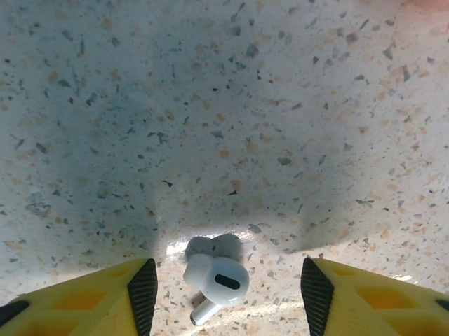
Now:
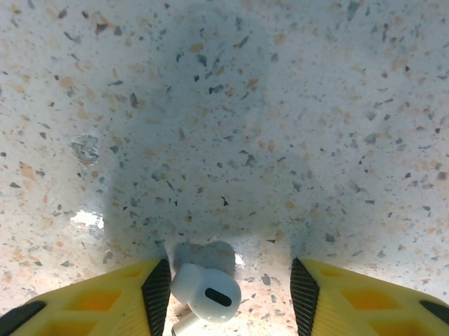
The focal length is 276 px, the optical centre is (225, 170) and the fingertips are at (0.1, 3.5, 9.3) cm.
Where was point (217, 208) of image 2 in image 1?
[166, 192]
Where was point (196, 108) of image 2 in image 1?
[89, 123]
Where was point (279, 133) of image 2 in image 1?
[167, 100]
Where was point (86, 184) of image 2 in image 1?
[58, 231]
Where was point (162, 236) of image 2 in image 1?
[142, 239]
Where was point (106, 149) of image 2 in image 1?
[51, 196]
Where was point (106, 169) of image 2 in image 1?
[63, 211]
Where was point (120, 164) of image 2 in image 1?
[69, 202]
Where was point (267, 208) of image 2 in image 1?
[208, 168]
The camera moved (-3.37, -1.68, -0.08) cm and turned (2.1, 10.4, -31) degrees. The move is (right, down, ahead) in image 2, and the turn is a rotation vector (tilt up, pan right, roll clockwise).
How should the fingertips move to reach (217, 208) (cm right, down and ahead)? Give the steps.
Match in image 1: (166, 192)
Lens distortion: small
With the camera's turn undone = (166, 192) rotated by (-2.1, -10.4, 31) degrees = (107, 154)
Disparity in x = 107 - 217 = -110 px
Pixels from centre = 107 - 225 = -118 px
Depth = (focal length × move right - pixels from centre × move ahead) / disparity = (276 × (-3.37) - (-118) × (-0.08)) / (-110) = (-930.12 - 9.44) / (-110) = -939.56 / (-110) = 8.5 cm
Right of the camera = (x - centre x) × depth / focal length = (217 - 225) × 8.5 / 276 = -0.2 cm
Down from the camera = (y - centre y) × depth / focal length = (208 - 170) × 8.5 / 276 = 1.2 cm
From the fingertips = (right, down, depth) - fingertips = (-0.2, 1.2, 8.5) - (0.1, 3.5, 9.3) = (-0.3, -2.3, -0.8) cm
Between the fingers? no
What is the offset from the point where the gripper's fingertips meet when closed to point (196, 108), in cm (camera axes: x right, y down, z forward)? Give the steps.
Match in image 1: (89, 123)
Lens distortion: small
With the camera's turn undone = (89, 123) rotated by (-2.1, -10.4, 31) degrees = (72, 46)
Disparity in x = 72 - 196 = -124 px
Pixels from centre = 72 - 225 = -153 px
Depth = (focal length × move right - pixels from centre × move ahead) / disparity = (276 × (-3.37) - (-153) × (-0.08)) / (-124) = (-930.12 - 12.24) / (-124) = -942.36 / (-124) = 7.6 cm
Right of the camera = (x - centre x) × depth / focal length = (196 - 225) × 7.6 / 276 = -0.8 cm
Down from the camera = (y - centre y) × depth / focal length = (108 - 170) × 7.6 / 276 = -1.7 cm
From the fingertips = (right, down, depth) - fingertips = (-0.8, -1.7, 7.6) - (0.1, 3.5, 9.3) = (-0.9, -5.2, -1.7) cm
Between the fingers? no
